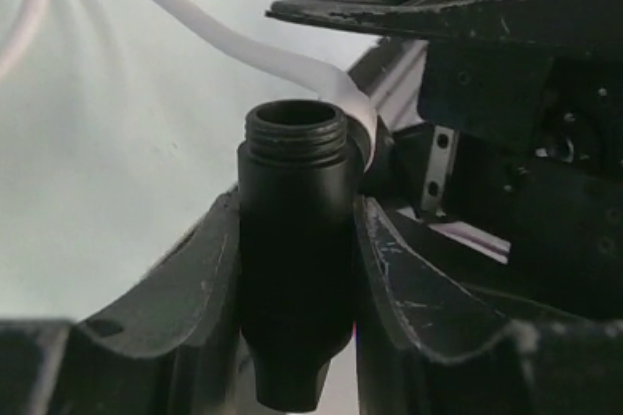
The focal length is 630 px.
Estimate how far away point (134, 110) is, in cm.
44.2
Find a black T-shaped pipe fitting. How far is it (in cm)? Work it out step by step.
Pixel: (297, 249)
Edge pixels: (297, 99), (297, 412)
Apparent size = 412 − 99 = 313 px
Physical size ≈ 6.5 cm
Distance from the camera = focal length × physical size ÷ apparent size = 630 × 6.5 ÷ 313 = 13.1 cm
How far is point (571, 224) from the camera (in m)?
0.203
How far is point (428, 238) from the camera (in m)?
0.210
